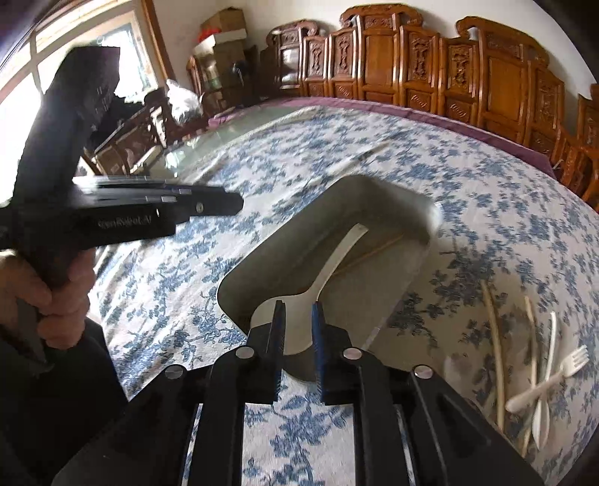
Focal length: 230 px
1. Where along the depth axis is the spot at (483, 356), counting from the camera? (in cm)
about 14.1 centimetres
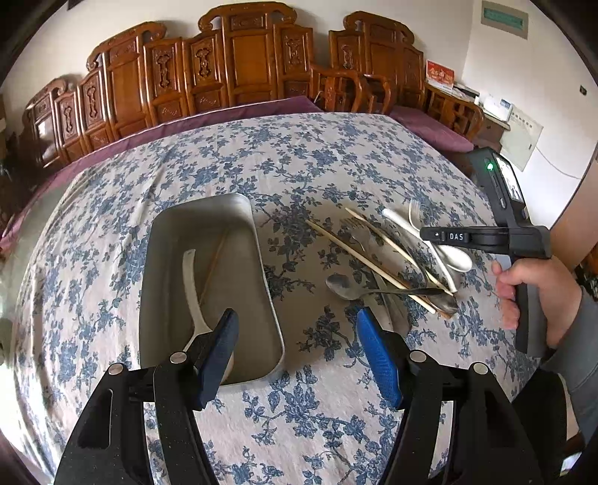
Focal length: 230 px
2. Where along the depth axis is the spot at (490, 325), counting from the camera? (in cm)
about 21.4 centimetres
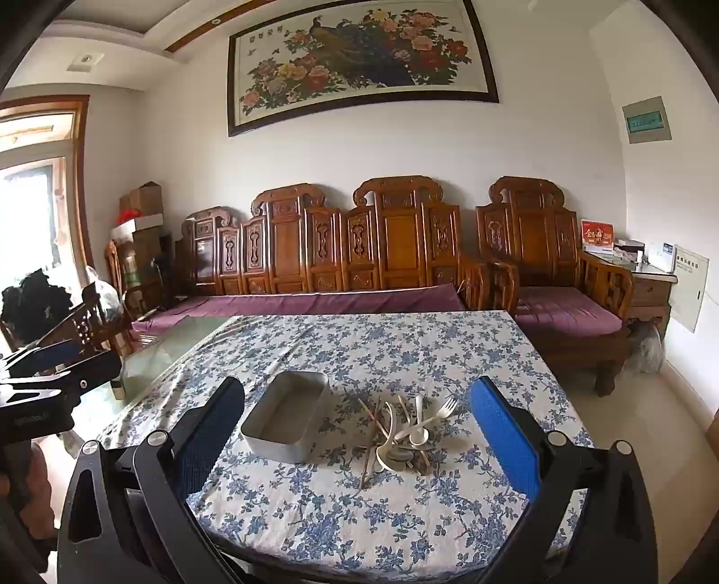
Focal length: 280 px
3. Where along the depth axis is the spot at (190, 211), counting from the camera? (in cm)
about 183.1 centimetres
